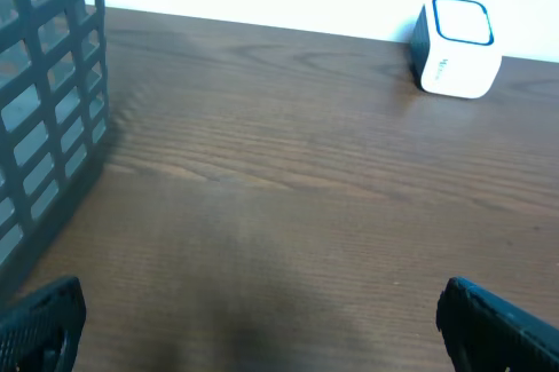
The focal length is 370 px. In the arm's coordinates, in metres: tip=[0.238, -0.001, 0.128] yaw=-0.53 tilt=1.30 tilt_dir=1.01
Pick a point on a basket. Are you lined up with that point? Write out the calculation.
Basket: at (0, 99)
Spot straight below the gripper: below the picture
Error right in the picture ≈ -0.113 m
Error up in the picture ≈ 0.090 m
Picture right, in the arm's axes = (cos(yaw), sin(yaw)) = (cos(-0.53), sin(-0.53)) = (0.863, -0.506)
Picture up, in the arm's axes = (-sin(yaw), cos(yaw)) = (0.506, 0.863)
Move = error right * picture right + error up * picture up = -0.113 * (0.863, -0.506) + 0.090 * (0.506, 0.863) = (-0.052, 0.135) m
New position = tip + move = (0.238, -0.001) + (-0.052, 0.135) = (0.186, 0.134) m
Distance to move = sqrt((-0.052)^2 + 0.135^2) = 0.145 m
Lined up (within 0.02 m)? 0.145 >= 0.02, so no
